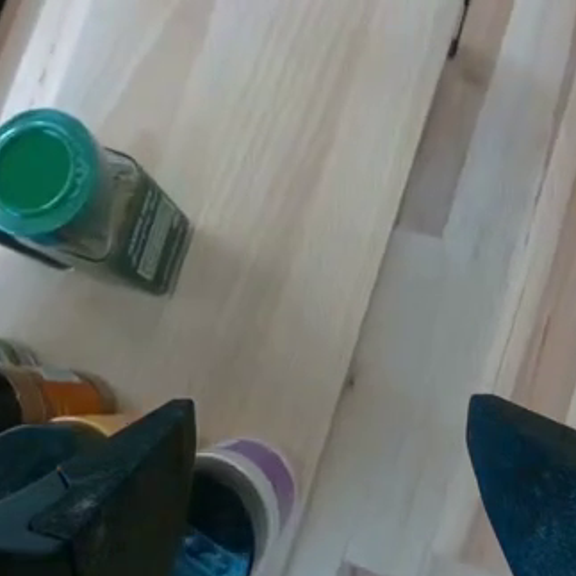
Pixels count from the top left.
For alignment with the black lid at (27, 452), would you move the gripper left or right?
left
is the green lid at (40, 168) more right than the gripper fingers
no
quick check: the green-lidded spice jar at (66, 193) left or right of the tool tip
left
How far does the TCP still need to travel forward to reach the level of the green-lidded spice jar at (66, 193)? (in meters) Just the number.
0.094
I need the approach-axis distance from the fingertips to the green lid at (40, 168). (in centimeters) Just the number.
10.0
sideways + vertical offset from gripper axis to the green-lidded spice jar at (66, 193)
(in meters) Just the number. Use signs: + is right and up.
-0.078, 0.031
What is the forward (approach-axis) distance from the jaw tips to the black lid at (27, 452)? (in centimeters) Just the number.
5.1
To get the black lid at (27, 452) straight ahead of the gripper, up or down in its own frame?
down
